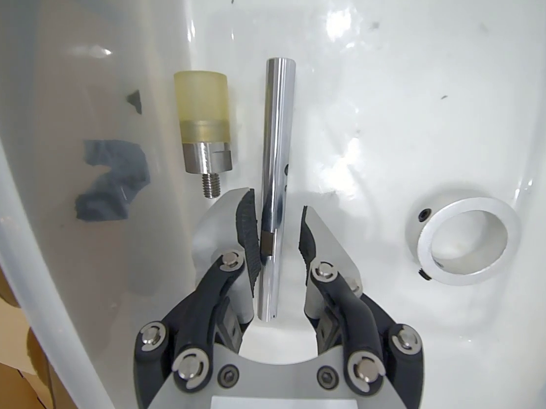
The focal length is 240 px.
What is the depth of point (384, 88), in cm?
11.1
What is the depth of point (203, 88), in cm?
10.5
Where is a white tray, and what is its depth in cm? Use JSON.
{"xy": [412, 96], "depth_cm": 11.0}
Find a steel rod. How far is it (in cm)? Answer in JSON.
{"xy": [277, 136], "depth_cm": 11.8}
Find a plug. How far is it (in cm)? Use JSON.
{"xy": [201, 121], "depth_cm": 10.7}
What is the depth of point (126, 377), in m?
0.087
